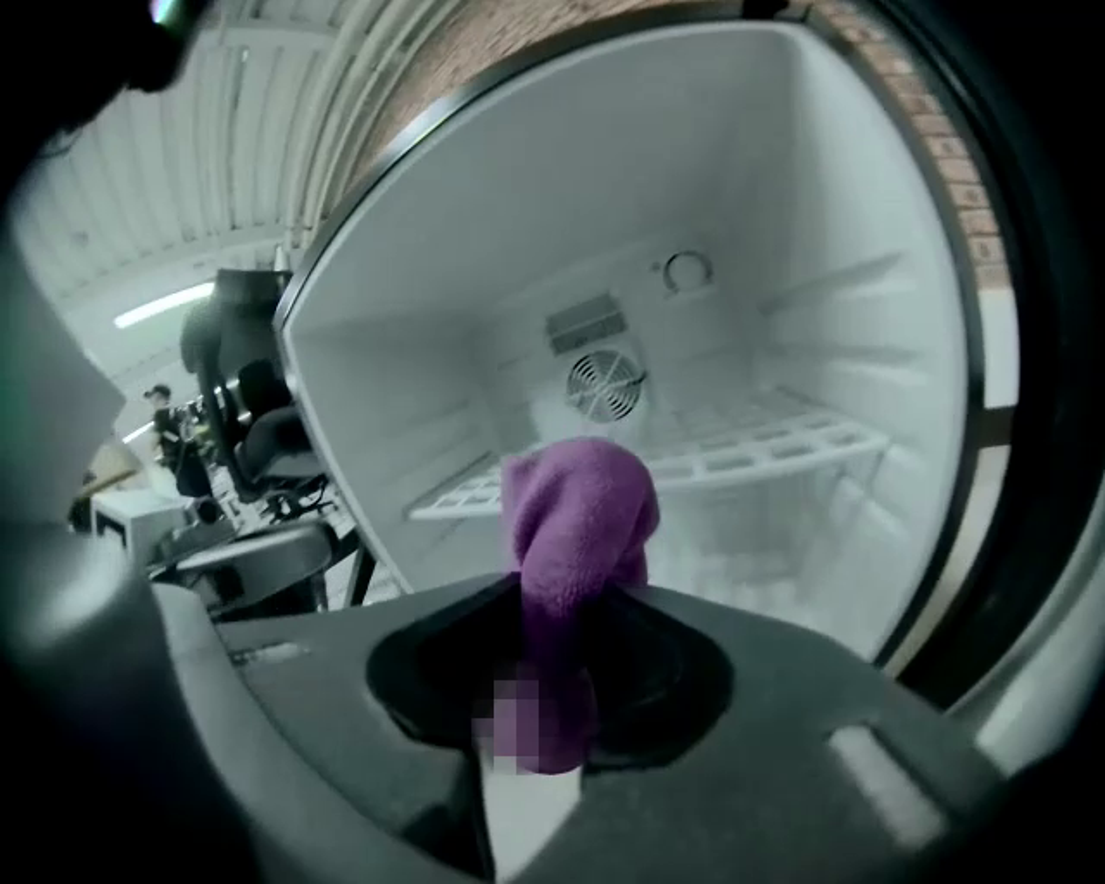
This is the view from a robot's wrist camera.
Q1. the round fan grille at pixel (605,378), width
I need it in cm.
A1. 8.0cm

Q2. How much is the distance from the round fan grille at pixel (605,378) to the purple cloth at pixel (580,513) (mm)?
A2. 211mm

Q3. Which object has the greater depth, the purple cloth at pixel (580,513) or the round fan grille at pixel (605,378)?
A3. The round fan grille

